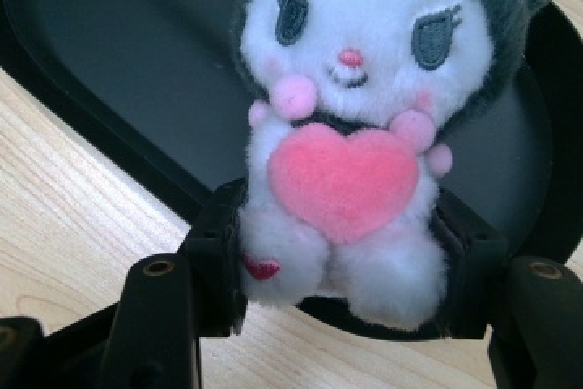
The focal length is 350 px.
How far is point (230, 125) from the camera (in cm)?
16.6
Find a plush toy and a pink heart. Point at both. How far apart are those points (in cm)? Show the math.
Plush toy: at (368, 72), depth ≈ 6.3 cm
Pink heart: at (342, 177), depth ≈ 6.4 cm
Difference across the image ≈ 1.9 cm
Depth difference = 6.4 - 6.3 = 0.1 cm
Distance = √(difference across the image² + depth difference²) = √(1.9² + 0.1²) = 1.9 cm
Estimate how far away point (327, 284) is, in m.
0.074
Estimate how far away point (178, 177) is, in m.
0.168
